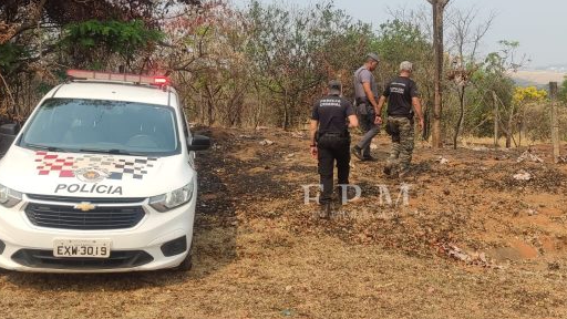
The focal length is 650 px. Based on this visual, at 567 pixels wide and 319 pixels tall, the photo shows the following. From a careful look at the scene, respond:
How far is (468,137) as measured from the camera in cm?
2279

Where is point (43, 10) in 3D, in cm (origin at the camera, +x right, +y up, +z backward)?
(-406, 253, -1125)

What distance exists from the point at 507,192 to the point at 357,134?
775cm

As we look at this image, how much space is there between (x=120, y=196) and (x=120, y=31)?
510 cm

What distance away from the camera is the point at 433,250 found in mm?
7084

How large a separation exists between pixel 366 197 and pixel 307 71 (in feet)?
34.5

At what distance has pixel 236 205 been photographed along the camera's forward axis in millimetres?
8465

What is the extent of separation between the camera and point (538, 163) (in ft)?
33.3

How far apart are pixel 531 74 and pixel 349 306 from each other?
79.1ft

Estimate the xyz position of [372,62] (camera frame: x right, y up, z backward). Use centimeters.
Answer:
(135, 146, -972)

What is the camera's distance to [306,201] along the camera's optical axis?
845 cm

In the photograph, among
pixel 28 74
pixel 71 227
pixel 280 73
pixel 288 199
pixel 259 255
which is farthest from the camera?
pixel 280 73

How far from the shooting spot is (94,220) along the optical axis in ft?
17.6

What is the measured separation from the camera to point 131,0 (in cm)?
1065

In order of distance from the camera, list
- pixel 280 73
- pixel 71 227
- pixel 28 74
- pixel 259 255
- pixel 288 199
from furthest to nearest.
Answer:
1. pixel 280 73
2. pixel 28 74
3. pixel 288 199
4. pixel 259 255
5. pixel 71 227

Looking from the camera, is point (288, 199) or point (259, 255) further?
point (288, 199)

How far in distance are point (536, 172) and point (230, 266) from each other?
527cm

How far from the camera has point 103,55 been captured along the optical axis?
35.5 ft

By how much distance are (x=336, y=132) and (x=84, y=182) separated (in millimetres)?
3129

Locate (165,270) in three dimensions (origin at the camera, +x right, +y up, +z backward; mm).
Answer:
(-1079, -1022, -6091)

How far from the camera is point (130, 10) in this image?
10592mm

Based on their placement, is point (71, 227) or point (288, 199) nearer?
point (71, 227)

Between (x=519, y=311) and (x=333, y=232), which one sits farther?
(x=333, y=232)
